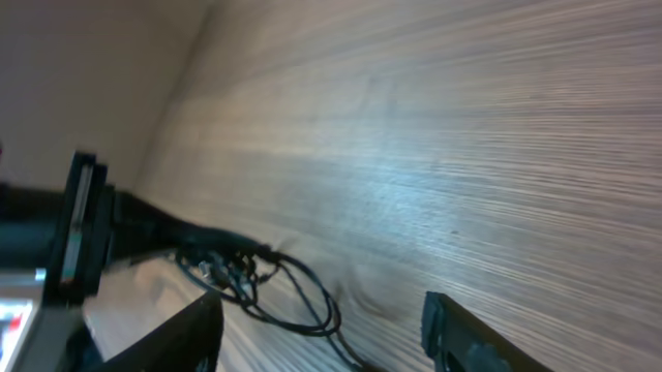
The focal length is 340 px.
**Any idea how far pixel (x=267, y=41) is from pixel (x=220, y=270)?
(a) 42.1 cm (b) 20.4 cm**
a

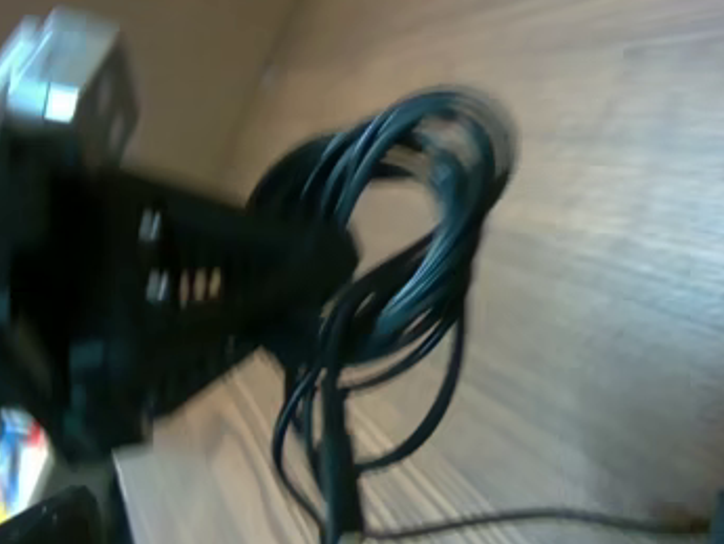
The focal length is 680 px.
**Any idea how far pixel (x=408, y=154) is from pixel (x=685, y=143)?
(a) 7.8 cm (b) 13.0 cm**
b

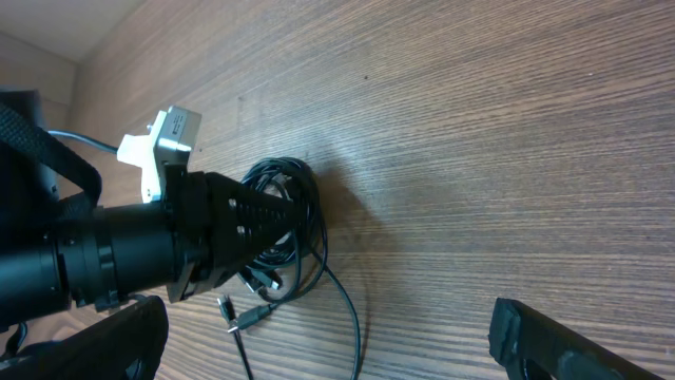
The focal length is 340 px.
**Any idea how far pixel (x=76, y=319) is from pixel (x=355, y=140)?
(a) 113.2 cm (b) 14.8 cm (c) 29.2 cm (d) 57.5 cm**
d

